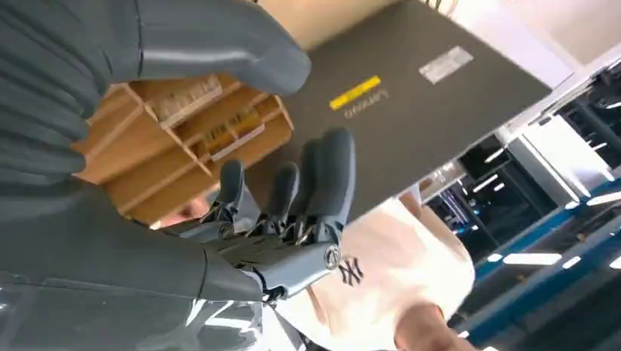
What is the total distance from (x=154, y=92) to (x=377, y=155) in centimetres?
23.3

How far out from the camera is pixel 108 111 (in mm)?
261

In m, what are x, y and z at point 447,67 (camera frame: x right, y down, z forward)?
(0.172, -0.136, 0.409)

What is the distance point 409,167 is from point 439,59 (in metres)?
0.165

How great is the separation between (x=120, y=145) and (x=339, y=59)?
0.295m

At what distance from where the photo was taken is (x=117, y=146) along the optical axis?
29.6 cm

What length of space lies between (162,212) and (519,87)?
421mm

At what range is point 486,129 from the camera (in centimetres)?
35.8

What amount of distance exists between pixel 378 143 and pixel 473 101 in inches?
4.76

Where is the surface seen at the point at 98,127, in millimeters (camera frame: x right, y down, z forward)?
(-175, -40, 266)

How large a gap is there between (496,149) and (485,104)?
3037 mm

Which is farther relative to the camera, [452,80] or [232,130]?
[452,80]

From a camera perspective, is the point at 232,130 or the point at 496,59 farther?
the point at 496,59

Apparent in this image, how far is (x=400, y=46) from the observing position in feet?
1.447

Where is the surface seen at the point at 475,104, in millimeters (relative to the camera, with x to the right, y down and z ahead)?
(190, -82, 376)

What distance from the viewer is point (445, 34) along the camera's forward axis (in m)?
0.437

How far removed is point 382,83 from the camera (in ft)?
1.363

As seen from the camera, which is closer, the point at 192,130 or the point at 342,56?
the point at 192,130

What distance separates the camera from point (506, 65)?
1.300 ft

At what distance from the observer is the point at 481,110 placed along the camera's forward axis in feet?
1.216

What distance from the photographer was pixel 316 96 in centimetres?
42.7
